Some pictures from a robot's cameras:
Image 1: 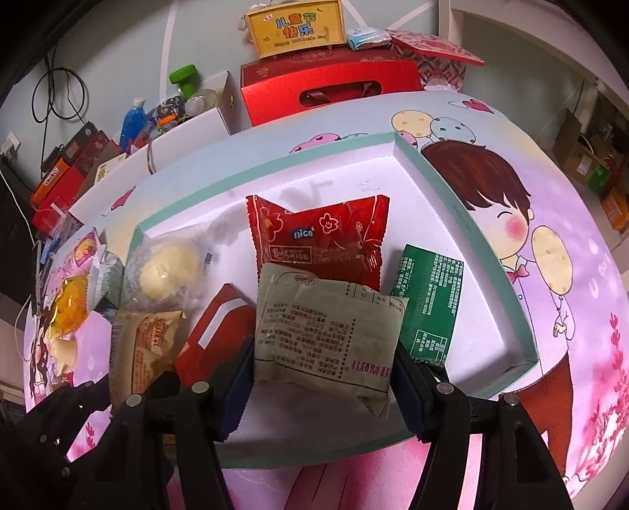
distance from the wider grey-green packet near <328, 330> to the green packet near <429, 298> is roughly 66 mm
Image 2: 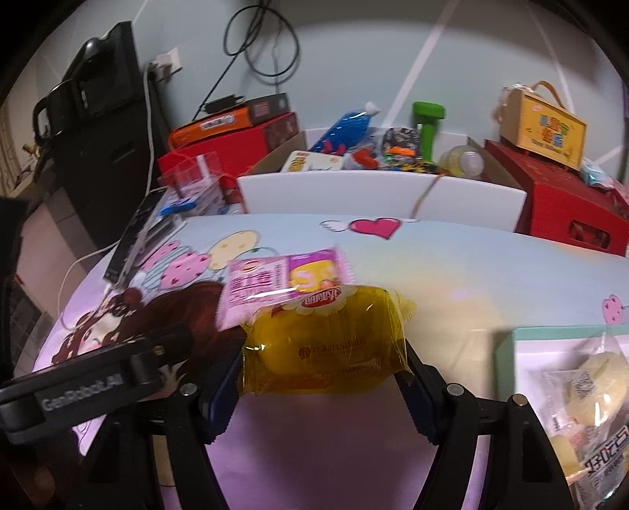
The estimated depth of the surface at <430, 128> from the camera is 409 mm.
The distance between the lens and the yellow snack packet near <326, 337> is 97 mm.
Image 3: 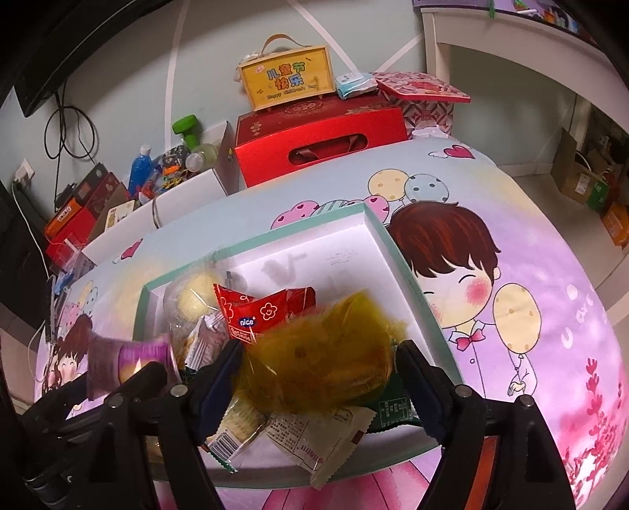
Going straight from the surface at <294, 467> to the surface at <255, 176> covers 436 mm.
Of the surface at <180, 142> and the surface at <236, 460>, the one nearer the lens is the surface at <236, 460>.
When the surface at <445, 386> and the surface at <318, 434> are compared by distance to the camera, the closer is the surface at <445, 386>.
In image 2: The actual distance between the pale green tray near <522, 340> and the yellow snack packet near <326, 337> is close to 141 mm.
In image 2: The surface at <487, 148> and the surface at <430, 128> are 143 mm apart.
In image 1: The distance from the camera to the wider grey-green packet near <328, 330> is 102 mm.
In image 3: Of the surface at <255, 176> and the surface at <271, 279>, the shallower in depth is the surface at <271, 279>.
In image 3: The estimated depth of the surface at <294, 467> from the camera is 145 mm.
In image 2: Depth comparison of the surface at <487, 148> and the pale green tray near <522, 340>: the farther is the surface at <487, 148>.
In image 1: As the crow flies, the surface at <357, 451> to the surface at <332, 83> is 477 mm.
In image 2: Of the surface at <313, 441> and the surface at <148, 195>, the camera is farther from the surface at <148, 195>.
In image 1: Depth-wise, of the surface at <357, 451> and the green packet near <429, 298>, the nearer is the surface at <357, 451>.
